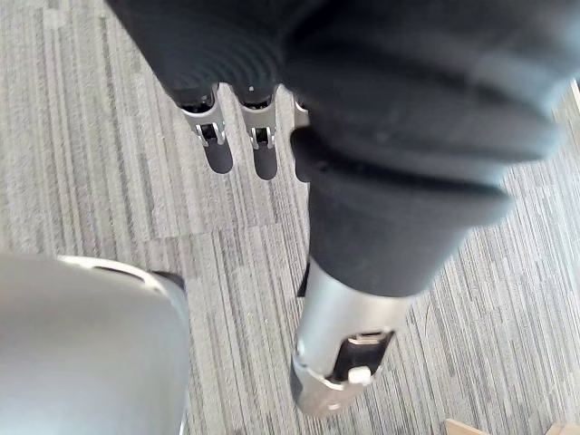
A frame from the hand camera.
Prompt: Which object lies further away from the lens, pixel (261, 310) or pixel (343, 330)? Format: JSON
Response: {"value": "pixel (261, 310)"}

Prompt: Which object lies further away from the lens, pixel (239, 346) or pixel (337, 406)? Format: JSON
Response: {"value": "pixel (239, 346)"}

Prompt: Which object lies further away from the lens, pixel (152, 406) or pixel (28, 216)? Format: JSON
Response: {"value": "pixel (28, 216)"}

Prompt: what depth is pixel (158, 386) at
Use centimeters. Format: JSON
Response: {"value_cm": 15.2}

